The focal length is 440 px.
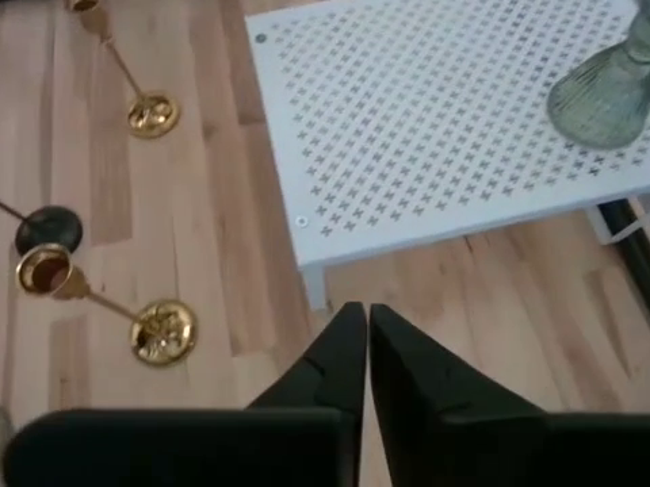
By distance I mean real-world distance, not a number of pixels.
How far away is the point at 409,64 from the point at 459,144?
83mm

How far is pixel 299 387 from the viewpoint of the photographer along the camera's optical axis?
0.209ft

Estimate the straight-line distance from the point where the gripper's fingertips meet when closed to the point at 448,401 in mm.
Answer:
50

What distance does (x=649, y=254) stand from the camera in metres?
0.42

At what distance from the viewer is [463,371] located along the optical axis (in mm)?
68

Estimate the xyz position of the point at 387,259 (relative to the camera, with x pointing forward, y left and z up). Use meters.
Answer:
(0.451, -0.064, -0.016)

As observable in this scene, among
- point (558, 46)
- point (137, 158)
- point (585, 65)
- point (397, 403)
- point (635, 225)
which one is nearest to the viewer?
point (397, 403)

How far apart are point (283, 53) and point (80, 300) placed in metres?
0.32

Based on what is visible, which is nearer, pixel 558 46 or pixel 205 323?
pixel 558 46

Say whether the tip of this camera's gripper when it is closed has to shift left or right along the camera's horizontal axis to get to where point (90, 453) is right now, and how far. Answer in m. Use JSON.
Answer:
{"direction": "left", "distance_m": 0.029}

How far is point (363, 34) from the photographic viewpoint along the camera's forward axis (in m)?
0.36

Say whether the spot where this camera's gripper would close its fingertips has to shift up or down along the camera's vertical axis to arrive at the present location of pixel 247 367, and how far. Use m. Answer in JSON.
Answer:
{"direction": "down", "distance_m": 0.098}

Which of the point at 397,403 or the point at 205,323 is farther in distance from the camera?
the point at 205,323

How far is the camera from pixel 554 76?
33.7cm

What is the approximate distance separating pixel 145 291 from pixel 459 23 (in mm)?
385

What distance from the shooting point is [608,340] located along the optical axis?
413 millimetres

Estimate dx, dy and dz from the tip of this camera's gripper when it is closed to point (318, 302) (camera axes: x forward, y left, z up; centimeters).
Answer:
(29.2, 1.7, -3.5)

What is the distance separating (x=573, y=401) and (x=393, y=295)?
0.614 ft

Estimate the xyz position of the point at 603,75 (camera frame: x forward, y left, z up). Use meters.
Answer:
(0.282, -0.181, 0.110)

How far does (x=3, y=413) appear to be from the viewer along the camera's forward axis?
405 millimetres

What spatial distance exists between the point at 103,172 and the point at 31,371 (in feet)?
0.73

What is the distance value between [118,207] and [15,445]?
0.50 meters

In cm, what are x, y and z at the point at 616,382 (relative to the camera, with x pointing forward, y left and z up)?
(39.9, -26.9, -12.8)

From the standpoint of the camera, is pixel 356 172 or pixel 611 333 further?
pixel 611 333

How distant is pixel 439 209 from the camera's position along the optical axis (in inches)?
11.69

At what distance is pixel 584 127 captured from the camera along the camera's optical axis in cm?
30.1

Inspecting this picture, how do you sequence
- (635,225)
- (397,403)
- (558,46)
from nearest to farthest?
(397,403)
(558,46)
(635,225)
